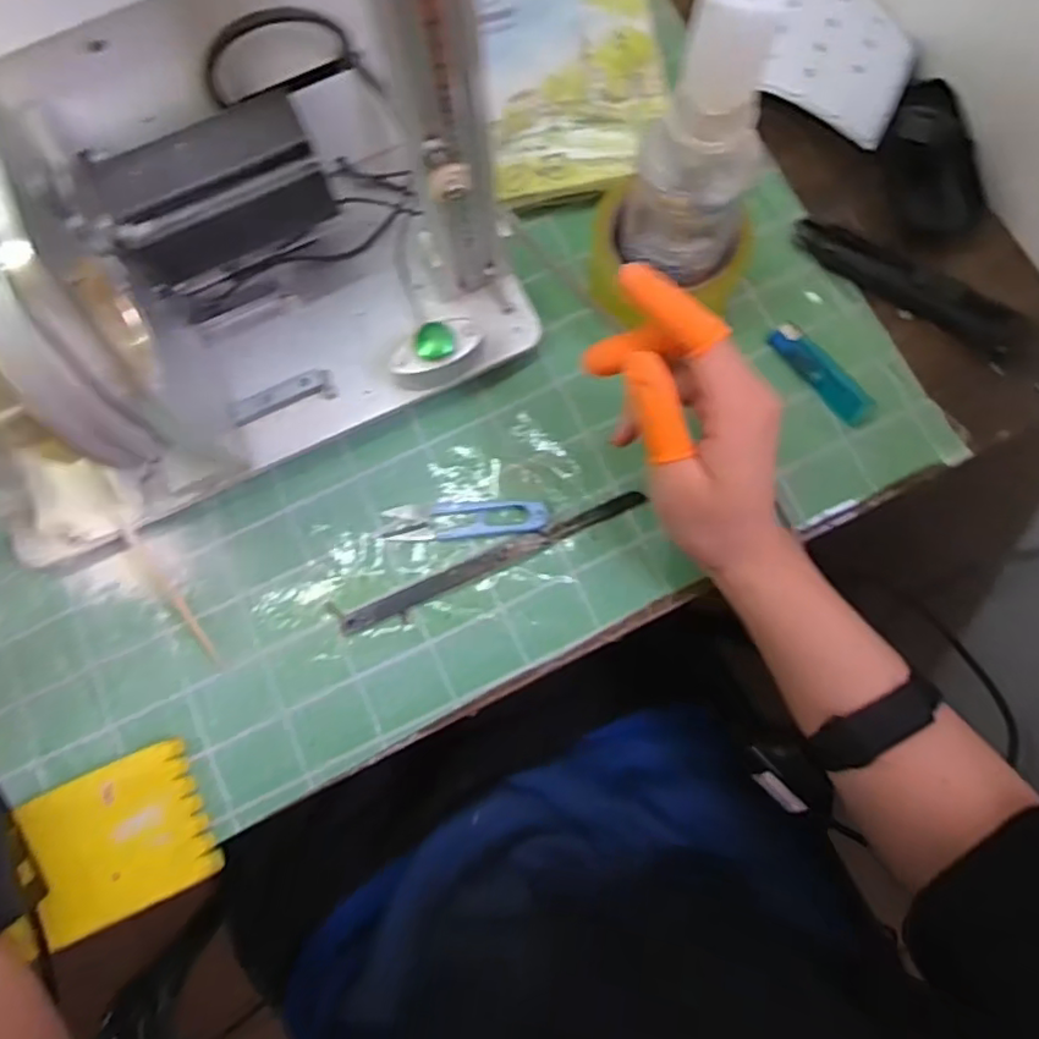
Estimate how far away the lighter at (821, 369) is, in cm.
45.4
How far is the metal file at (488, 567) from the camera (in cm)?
43.7
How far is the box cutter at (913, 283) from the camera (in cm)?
46.0
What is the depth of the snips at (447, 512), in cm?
44.3
